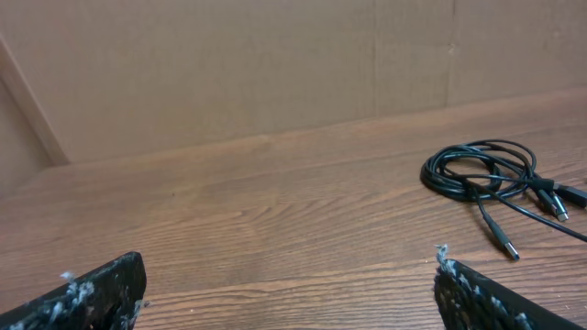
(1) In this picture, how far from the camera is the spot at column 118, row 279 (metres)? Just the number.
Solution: 0.081
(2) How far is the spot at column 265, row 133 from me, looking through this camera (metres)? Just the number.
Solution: 0.630
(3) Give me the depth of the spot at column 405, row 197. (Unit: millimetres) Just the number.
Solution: 380
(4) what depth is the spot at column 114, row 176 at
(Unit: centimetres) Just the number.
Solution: 56.1
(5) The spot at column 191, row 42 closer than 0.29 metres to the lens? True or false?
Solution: false
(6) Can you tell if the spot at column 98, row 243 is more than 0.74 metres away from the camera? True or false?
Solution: false
